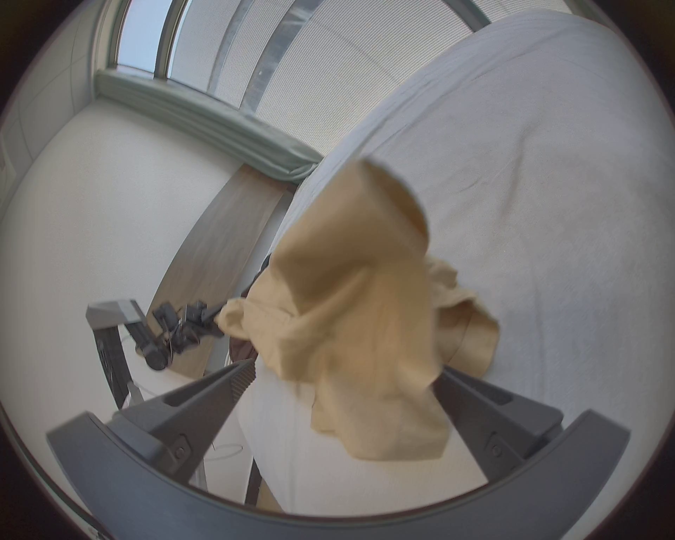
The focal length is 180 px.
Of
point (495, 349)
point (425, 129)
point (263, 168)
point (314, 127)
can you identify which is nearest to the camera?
point (495, 349)

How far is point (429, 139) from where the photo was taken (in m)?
0.24

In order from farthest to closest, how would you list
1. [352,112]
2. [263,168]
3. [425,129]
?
[263,168] > [352,112] > [425,129]

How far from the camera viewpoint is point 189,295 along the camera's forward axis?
2.616 ft

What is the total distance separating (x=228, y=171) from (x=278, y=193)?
42.5 centimetres

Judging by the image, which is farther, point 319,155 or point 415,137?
point 319,155

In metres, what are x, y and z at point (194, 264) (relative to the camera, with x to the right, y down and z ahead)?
(-0.798, -0.032, 0.850)

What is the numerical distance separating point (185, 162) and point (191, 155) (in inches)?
2.98

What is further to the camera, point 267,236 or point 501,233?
point 267,236

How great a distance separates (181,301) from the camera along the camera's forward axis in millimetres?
767

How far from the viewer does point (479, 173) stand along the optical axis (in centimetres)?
14.5

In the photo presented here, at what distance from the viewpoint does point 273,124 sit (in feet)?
3.39

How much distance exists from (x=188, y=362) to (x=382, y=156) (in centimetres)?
116.7

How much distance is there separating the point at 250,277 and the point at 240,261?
0.362 ft

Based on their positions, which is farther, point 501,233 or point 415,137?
point 415,137

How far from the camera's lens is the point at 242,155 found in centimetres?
109.3

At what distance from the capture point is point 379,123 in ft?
1.70

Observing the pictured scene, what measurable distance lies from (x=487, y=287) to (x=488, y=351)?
45 mm

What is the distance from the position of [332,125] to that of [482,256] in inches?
51.59

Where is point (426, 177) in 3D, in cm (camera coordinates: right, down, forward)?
(11.8, -12.4, 21.2)

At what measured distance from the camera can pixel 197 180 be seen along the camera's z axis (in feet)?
3.23

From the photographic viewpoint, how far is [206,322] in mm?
342

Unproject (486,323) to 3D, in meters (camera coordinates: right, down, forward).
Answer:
(0.100, 0.036, 0.100)
